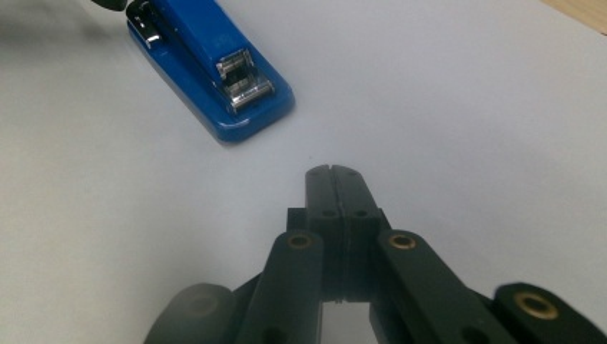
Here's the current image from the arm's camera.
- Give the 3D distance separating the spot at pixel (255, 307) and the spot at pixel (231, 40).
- Around 13.7 centimetres.
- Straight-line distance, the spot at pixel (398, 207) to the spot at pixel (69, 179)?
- Around 16.7 centimetres.
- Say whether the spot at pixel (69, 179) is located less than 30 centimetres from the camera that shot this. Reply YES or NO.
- YES.
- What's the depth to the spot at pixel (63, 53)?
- Around 20.3 centimetres.
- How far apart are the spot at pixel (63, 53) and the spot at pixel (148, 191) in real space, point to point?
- Around 12.7 centimetres.
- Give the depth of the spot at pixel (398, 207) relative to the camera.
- Around 15.1 centimetres.
